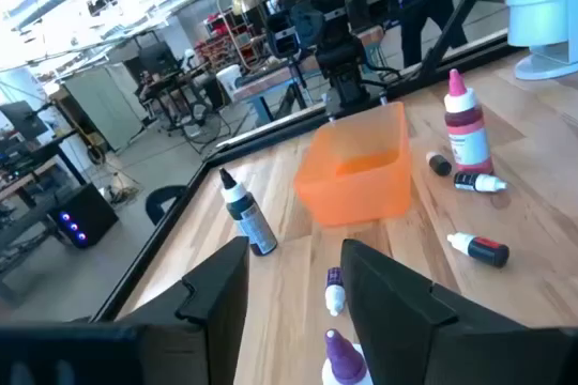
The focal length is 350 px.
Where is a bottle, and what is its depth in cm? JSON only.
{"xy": [242, 206], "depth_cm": 40.6}
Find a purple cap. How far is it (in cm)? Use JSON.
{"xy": [349, 368], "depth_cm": 14.2}
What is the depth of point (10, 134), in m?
3.653
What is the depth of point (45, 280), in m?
3.071
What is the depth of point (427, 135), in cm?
50.3
